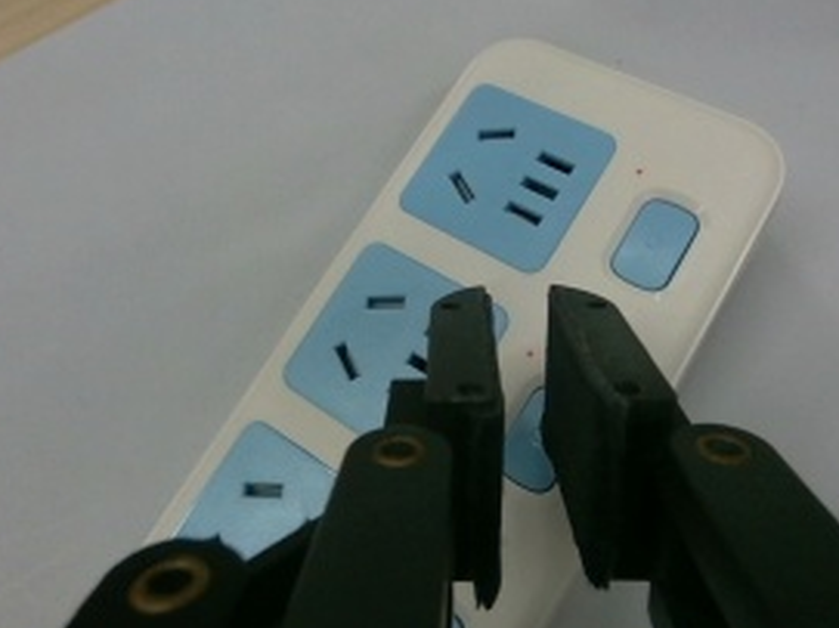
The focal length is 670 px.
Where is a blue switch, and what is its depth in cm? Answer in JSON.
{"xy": [654, 245], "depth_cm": 12.6}
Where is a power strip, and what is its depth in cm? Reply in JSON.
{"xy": [580, 180], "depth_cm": 13.3}
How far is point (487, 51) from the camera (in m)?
0.149
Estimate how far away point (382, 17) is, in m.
0.196
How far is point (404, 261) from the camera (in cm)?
13.4
